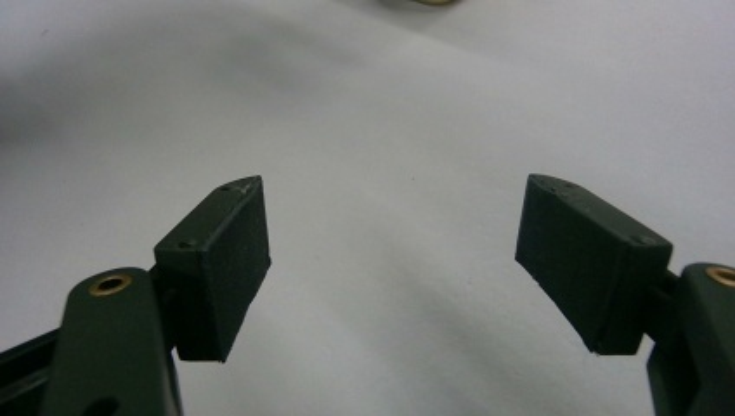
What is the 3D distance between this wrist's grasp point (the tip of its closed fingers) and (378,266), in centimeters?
5.3

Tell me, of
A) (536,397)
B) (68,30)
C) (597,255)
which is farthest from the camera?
(68,30)

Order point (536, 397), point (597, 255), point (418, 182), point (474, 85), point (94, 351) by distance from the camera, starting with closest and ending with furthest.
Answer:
point (94, 351) → point (597, 255) → point (536, 397) → point (418, 182) → point (474, 85)

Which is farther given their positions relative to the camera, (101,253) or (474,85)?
(474,85)

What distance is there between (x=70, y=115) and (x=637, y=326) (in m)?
0.335

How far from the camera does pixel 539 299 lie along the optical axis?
0.143m

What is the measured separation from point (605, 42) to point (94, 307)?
27.3 centimetres

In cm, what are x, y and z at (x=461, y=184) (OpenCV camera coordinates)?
(4.5, -1.1, 17.9)

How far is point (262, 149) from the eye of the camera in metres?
0.213

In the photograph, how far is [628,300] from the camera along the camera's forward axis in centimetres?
7.4

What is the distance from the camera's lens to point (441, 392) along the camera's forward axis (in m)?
0.130

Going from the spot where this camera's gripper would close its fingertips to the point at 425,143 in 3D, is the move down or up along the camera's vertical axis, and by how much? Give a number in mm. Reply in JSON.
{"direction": "up", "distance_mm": 40}

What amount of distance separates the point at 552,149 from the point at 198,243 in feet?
0.556

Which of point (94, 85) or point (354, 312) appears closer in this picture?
point (354, 312)

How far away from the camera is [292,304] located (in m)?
0.158

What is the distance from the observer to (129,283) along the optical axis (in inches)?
2.68

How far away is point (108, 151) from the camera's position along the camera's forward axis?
234 millimetres

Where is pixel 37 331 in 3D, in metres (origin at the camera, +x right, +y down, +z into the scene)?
(-0.149, 0.056, 0.170)

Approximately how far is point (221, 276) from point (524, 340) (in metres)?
0.110

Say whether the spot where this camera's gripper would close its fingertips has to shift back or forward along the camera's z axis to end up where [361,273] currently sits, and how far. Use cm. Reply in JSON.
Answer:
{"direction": "forward", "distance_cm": 4.9}

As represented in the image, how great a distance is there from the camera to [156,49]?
29.7 centimetres

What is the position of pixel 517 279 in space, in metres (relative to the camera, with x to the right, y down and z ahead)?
(0.060, 0.029, 0.149)

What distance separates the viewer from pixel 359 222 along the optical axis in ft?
0.576

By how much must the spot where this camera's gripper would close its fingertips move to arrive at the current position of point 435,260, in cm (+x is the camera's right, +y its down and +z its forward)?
(2.0, 1.6, 4.6)

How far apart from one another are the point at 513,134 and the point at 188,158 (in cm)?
18.2

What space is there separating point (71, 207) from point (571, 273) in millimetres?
248

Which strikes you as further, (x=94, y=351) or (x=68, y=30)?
(x=68, y=30)
